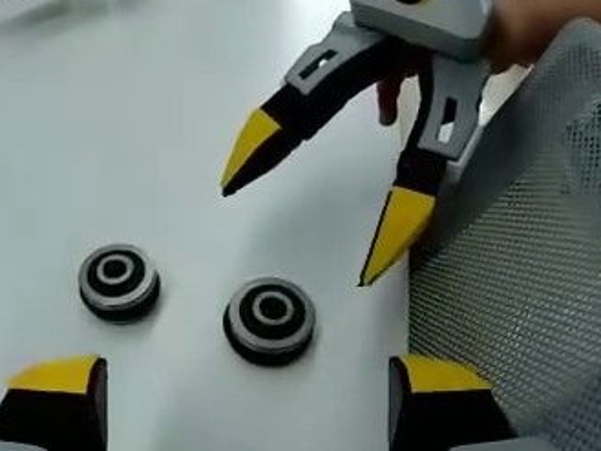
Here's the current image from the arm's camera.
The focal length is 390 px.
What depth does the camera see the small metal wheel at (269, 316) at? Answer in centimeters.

About 17.5 cm from the camera.

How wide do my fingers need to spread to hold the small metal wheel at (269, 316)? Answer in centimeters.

Somewhere near 4.3 cm.

